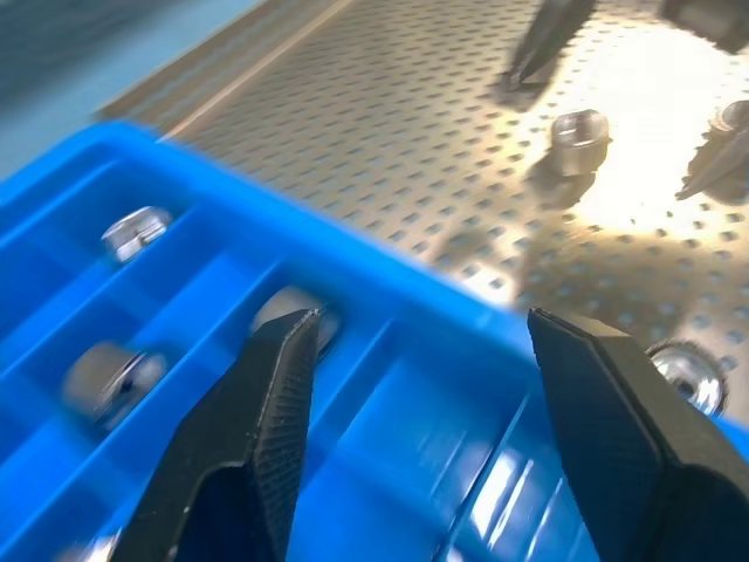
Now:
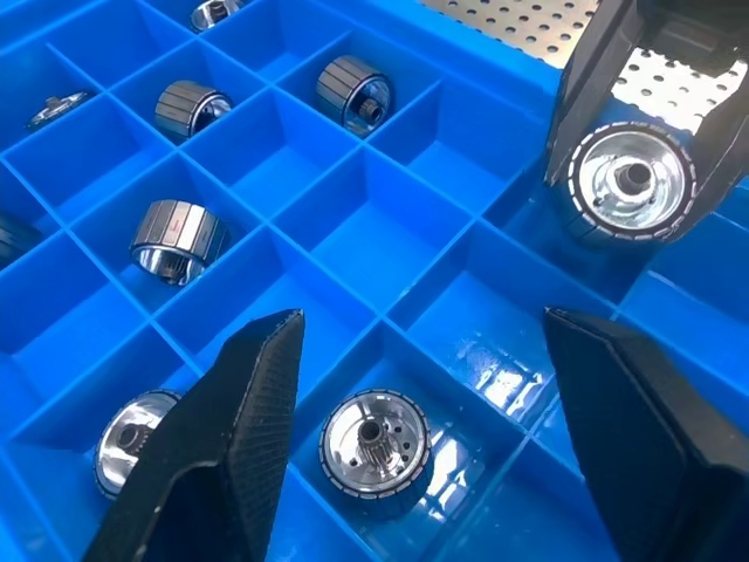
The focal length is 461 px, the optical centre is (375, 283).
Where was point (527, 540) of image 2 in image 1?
out of view
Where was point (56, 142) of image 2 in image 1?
out of view
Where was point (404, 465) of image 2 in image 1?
out of view
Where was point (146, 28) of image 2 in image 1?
[66, 254]
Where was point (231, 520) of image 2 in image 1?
on the gripper
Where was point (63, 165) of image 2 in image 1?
out of view
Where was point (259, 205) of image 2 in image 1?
hidden
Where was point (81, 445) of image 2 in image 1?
out of view
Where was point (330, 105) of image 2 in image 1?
hidden
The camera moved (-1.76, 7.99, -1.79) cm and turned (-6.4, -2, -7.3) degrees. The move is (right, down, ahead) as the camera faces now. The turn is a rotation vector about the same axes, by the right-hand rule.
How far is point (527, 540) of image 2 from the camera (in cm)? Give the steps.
Same point in image 1: out of view, so can't triangulate
Depth ~ 14.1 cm
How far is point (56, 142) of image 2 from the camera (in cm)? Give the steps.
Same point in image 1: out of view, so can't triangulate
Depth ~ 20.1 cm
